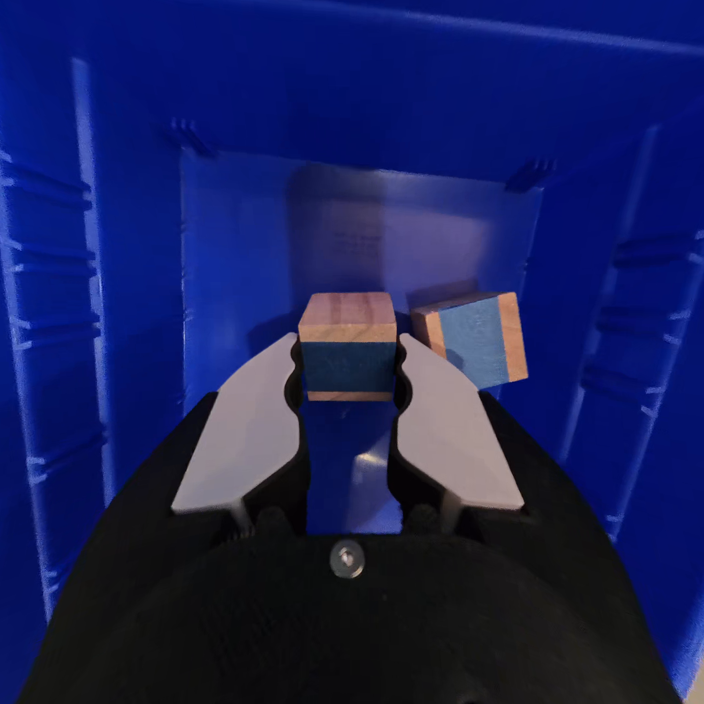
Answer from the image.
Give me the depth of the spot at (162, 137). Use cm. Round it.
13
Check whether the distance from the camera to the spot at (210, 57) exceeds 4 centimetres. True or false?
True
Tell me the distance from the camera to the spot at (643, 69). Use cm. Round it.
8
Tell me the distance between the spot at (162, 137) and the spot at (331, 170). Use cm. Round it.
8
